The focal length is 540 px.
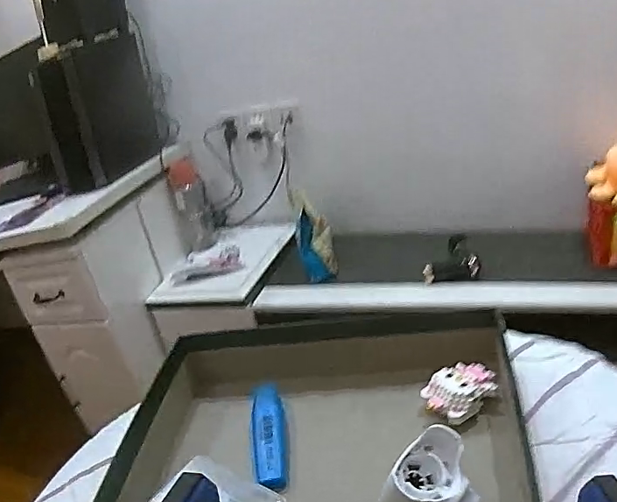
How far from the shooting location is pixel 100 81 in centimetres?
127.0

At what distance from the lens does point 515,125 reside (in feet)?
4.09

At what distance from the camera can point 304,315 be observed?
122.5 centimetres

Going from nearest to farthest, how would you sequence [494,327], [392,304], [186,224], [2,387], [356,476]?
[356,476], [494,327], [392,304], [186,224], [2,387]

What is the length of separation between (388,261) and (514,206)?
1.204 feet

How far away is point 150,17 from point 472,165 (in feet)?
3.25

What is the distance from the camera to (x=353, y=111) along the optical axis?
137.0 cm

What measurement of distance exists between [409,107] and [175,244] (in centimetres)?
72.5

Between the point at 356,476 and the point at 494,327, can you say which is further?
the point at 494,327

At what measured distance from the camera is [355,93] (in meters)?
1.35

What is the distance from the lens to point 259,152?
58.74 inches

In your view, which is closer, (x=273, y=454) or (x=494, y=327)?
(x=273, y=454)

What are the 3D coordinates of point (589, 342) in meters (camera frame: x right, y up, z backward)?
(0.596, -0.184, -1.029)

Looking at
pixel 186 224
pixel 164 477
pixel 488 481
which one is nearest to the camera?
pixel 488 481

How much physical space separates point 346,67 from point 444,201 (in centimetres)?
43.5

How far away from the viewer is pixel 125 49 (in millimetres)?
1341

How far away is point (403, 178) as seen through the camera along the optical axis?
1.40m

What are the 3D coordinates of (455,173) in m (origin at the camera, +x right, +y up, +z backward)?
(0.372, 0.207, -1.352)

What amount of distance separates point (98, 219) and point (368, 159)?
0.70 meters

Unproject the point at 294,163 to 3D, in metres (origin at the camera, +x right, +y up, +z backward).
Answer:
(-0.042, 0.241, -1.481)

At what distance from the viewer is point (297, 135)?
4.735ft

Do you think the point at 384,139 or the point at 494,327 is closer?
the point at 494,327

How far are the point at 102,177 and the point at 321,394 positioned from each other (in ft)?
3.48
